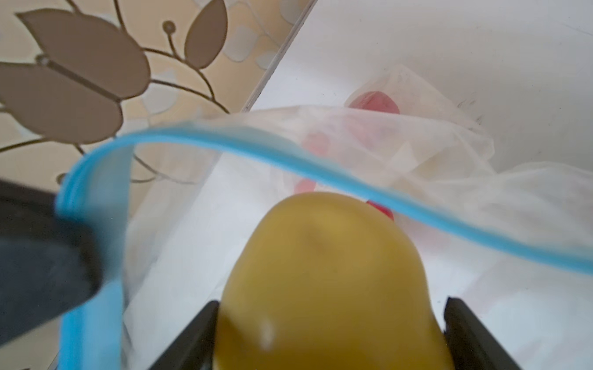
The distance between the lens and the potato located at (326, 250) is 84 mm.
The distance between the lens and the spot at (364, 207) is 93 mm.
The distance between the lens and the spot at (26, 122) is 381 mm.
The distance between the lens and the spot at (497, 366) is 69 mm.
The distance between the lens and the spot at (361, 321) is 77 mm.
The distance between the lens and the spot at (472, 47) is 304 mm.
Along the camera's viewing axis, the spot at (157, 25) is 414 mm out.
